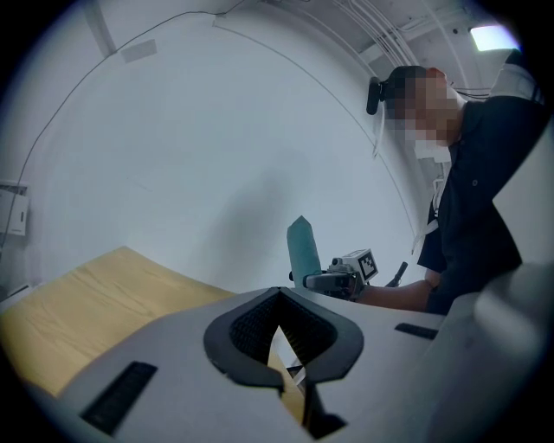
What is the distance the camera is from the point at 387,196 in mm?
1022

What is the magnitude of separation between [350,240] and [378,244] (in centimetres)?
47.5

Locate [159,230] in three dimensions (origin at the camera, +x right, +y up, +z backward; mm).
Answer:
(-460, -34, -410)

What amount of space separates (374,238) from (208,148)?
4.266 ft

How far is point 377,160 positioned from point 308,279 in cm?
125.1

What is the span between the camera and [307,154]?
25.02 inches

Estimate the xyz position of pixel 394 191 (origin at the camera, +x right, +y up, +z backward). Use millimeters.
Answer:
(1237, 321, -1096)

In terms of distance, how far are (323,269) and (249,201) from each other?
0.585 metres

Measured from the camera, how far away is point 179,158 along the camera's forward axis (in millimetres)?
415

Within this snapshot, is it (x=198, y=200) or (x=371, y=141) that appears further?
(x=371, y=141)

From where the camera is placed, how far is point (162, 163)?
15.28 inches

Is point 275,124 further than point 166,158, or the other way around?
point 275,124

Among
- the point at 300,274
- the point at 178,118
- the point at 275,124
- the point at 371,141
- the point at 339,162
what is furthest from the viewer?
the point at 371,141

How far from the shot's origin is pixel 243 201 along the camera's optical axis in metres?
0.535

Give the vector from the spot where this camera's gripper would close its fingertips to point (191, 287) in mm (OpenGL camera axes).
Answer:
(-337, -201, -310)

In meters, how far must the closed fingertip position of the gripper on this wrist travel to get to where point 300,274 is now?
0.166

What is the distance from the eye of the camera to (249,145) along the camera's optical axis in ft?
1.707

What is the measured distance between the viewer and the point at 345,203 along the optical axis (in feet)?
2.547

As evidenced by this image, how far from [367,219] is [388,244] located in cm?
57.0

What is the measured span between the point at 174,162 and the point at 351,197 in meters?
0.973

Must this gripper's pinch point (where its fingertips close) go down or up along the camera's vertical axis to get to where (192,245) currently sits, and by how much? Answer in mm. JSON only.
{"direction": "down", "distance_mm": 41}

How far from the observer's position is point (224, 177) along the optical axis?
496 millimetres

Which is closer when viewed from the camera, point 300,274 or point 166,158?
point 300,274

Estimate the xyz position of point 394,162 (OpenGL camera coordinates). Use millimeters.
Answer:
(1295, 663, -1089)

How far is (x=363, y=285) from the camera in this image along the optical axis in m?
0.247

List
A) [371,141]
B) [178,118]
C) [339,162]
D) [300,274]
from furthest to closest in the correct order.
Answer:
[371,141] → [339,162] → [178,118] → [300,274]

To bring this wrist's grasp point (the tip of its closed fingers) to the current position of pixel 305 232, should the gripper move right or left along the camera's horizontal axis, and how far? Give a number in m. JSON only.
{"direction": "right", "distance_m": 0.053}
